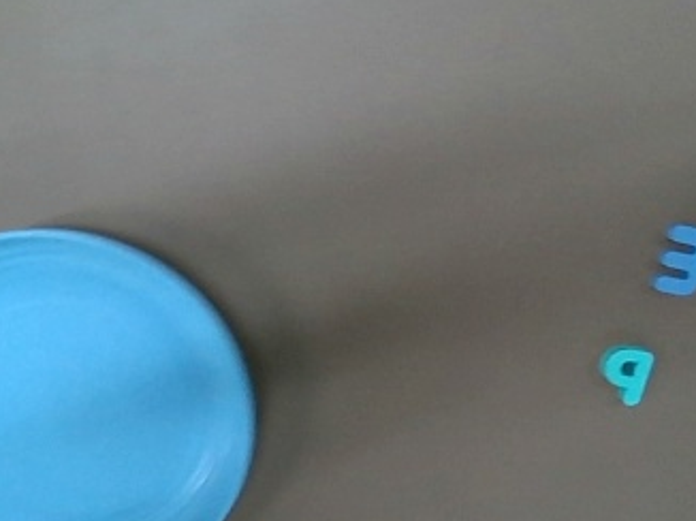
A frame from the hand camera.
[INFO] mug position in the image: Can't see any mug
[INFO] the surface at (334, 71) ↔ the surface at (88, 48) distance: 0.116m
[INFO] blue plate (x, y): (45, 415)
